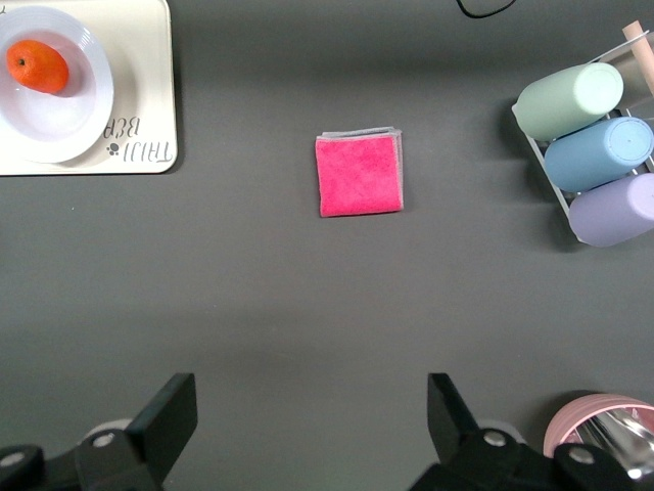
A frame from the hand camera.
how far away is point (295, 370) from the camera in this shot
Around 63.8 cm
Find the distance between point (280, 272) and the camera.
Around 61.9 cm
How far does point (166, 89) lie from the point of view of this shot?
Around 59.7 cm
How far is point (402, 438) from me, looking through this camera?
Around 63.5 cm
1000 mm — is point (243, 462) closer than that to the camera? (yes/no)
Yes
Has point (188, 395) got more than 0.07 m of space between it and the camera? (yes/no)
Yes
